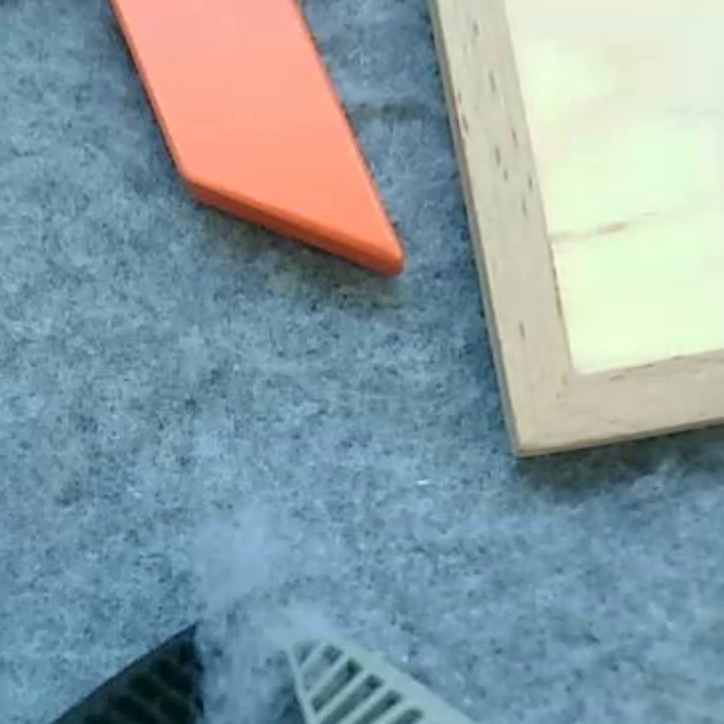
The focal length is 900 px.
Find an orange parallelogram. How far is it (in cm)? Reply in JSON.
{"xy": [256, 108], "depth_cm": 12.8}
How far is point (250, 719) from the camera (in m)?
0.128
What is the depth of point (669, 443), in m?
0.126
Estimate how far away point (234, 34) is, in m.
0.129
